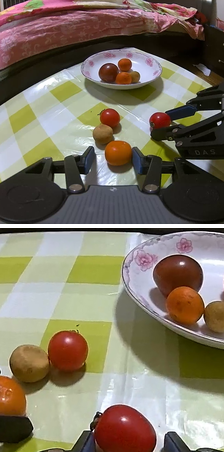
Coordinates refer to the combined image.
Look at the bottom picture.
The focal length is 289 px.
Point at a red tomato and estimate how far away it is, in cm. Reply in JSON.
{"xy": [68, 350], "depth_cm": 19.0}
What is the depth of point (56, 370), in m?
0.205
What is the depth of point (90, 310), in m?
0.250
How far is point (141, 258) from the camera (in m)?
0.261
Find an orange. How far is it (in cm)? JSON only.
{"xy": [1, 396], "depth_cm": 16.0}
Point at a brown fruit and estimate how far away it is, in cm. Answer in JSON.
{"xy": [28, 363], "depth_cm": 18.5}
